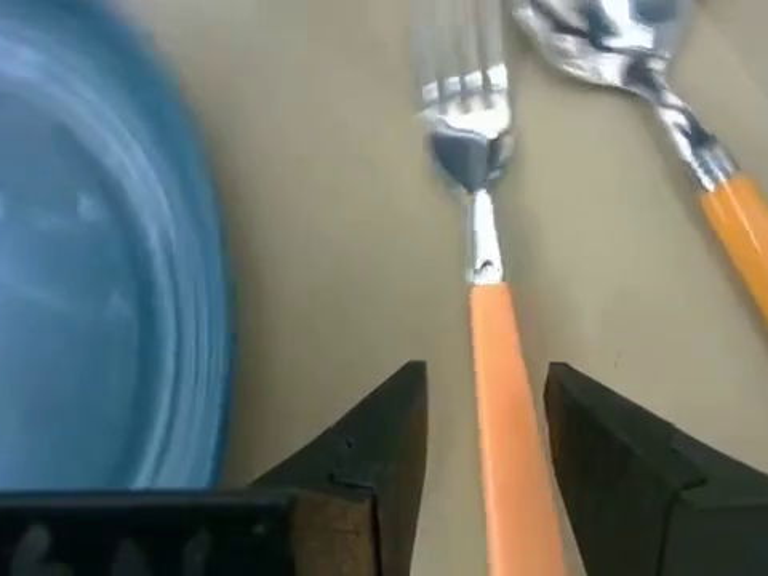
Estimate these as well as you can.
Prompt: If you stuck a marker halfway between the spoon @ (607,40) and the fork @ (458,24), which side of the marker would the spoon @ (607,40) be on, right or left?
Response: right

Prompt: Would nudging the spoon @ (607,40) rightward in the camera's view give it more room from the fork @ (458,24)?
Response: yes

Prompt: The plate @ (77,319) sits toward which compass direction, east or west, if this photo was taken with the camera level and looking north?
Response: west

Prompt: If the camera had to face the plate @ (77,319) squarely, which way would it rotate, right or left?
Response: left

